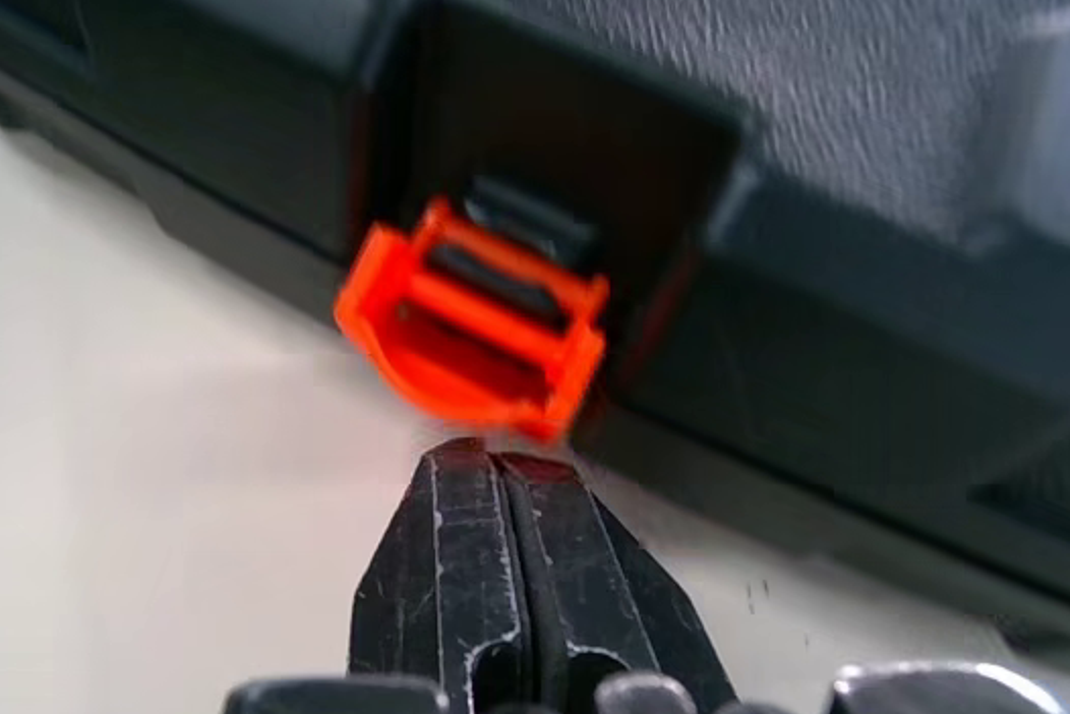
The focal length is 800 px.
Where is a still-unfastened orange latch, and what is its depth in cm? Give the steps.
Pixel: (472, 322)
Endpoints: (353, 266), (591, 382)
Size in the image = √((591 - 353)² + (382 - 266)²) = 265 px
True size ≈ 2.9 cm
Depth = focal length × true size / size in the image = 800 × 2.9 / 265 = 8.8 cm
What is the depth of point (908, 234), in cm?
6.6
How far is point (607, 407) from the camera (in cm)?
9.8
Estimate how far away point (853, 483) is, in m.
0.088
